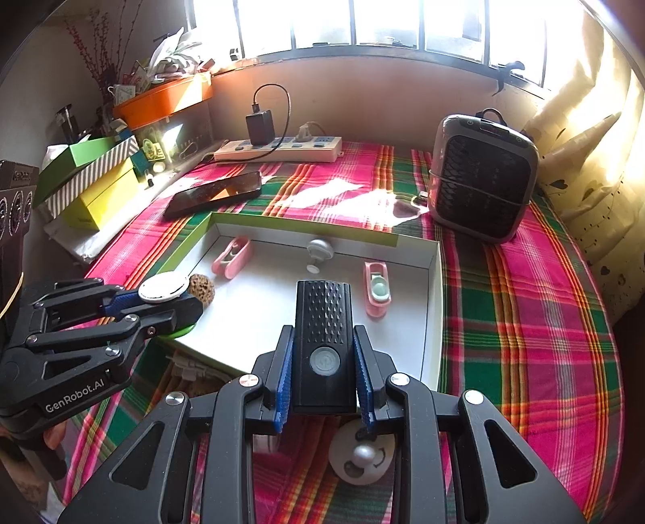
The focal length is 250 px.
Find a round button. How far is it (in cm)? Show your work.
Pixel: (325, 360)
Endpoints: (314, 350), (336, 372)
Apparent size = sqrt((336 - 314)^2 + (372 - 350)^2) = 31 px
True size ≈ 1.3 cm
Distance from the camera = focal length * true size / apparent size = 250 * 1.3 / 31 = 10.5 cm
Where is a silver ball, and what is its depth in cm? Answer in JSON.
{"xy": [361, 456], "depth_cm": 10.7}
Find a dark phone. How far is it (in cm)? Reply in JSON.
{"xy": [214, 194], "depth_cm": 33.3}
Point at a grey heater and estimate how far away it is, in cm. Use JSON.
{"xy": [484, 177], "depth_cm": 19.4}
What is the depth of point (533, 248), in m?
0.23
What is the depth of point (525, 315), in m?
0.18
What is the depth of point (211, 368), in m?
0.16
